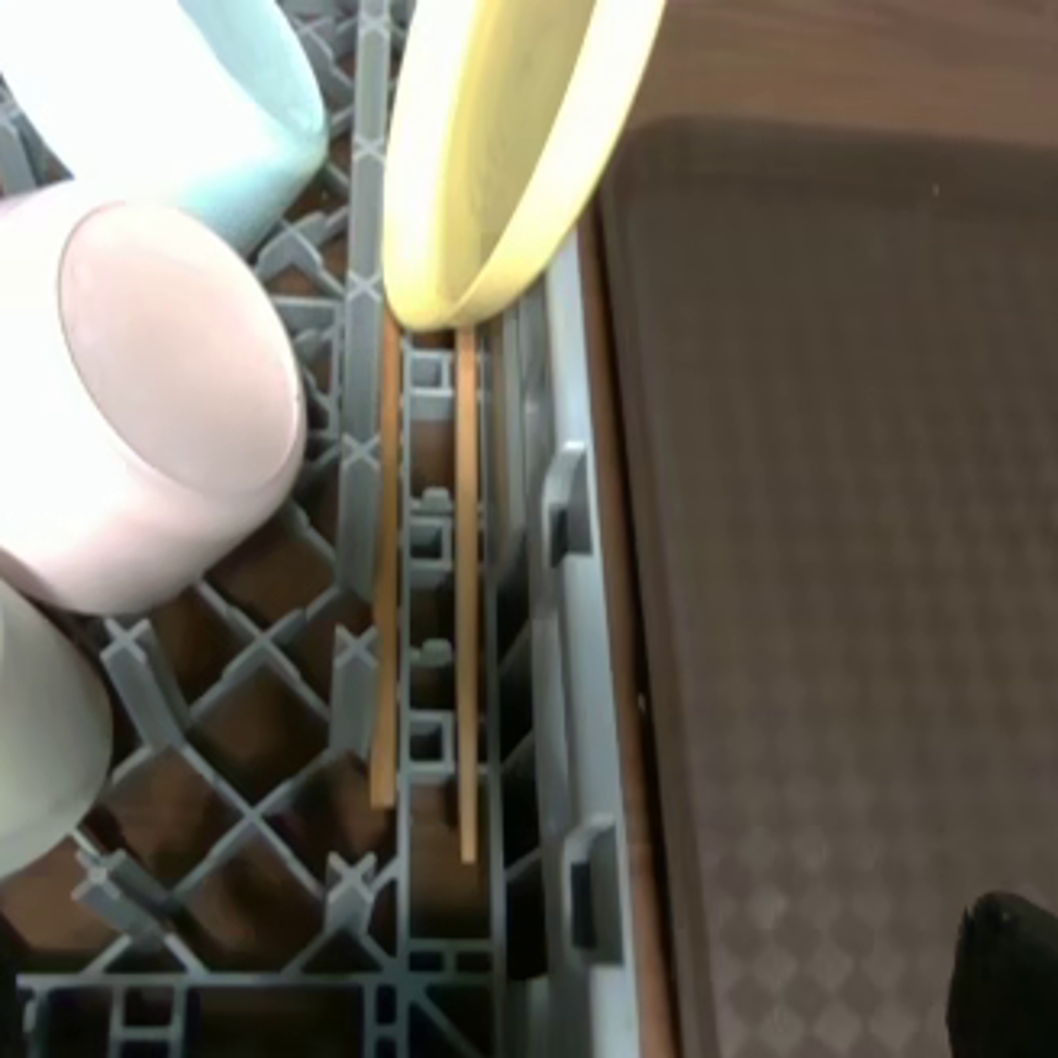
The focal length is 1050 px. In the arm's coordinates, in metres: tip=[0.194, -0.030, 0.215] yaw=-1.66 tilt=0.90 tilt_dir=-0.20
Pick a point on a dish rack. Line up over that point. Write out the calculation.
Dish rack: at (314, 995)
Where the gripper would land: (359, 1033)
Offset right in the picture ≈ -0.013 m
Offset up in the picture ≈ 0.011 m
Picture right, in the arm's axes = (cos(yaw), sin(yaw)) = (cos(-1.66), sin(-1.66)) = (-0.089, -0.996)
Picture up, in the arm's axes = (-sin(yaw), cos(yaw)) = (0.996, -0.089)
Move = offset right × picture right + offset up × picture up = -0.013 × (-0.089, -0.996) + 0.011 × (0.996, -0.089) = (0.012, 0.012) m
New position = tip + move = (0.194, -0.030) + (0.012, 0.012) = (0.206, -0.018) m
Distance to move = √(0.012² + 0.012²) = 0.017 m
Lined up before moving (within 0.02 m)? 0.017 < 0.02, so yes
